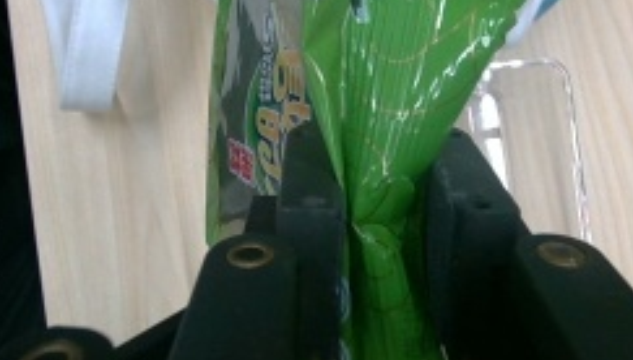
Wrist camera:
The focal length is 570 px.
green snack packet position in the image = (386, 14)
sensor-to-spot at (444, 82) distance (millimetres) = 83
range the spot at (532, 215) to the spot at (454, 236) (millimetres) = 277
